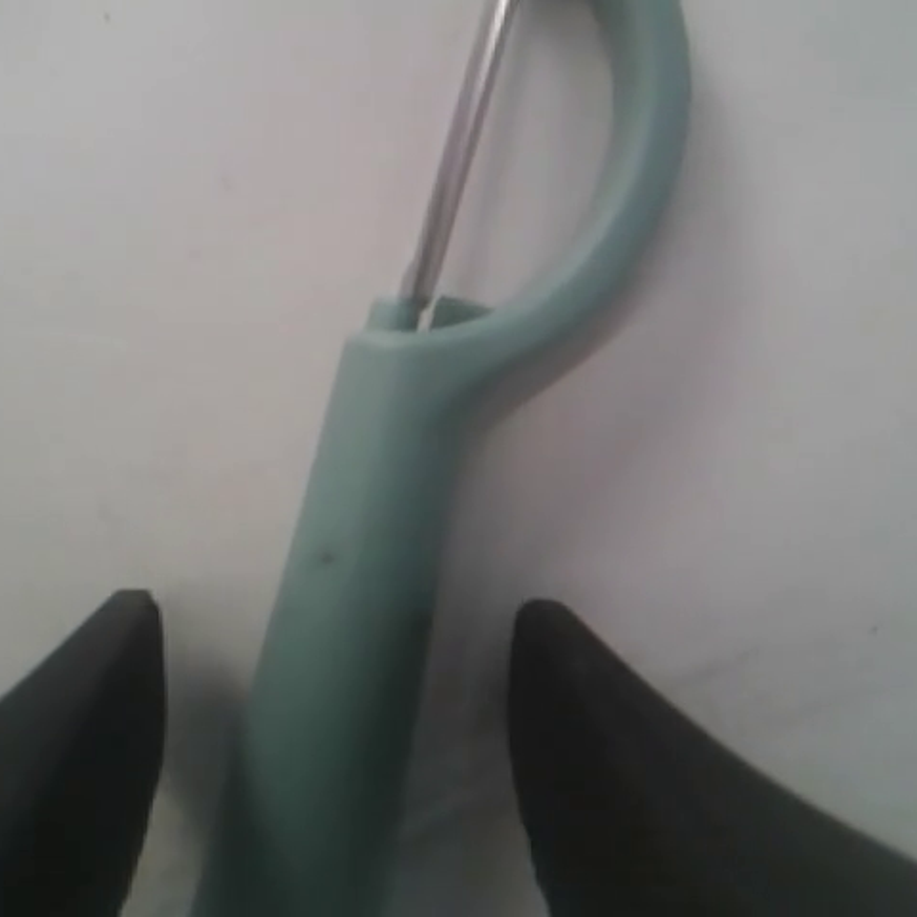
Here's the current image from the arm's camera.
What lateral offset separates the peeler located at x=388, y=440 from the gripper's fingertips in m? Answer in a sentence. -> That's 0.005 m to the right.
On the wrist camera, does the arm need to shift up or down to be pointed dead at the peeler located at x=388, y=440? Answer in a sentence. -> Go up to aim at the peeler located at x=388, y=440.
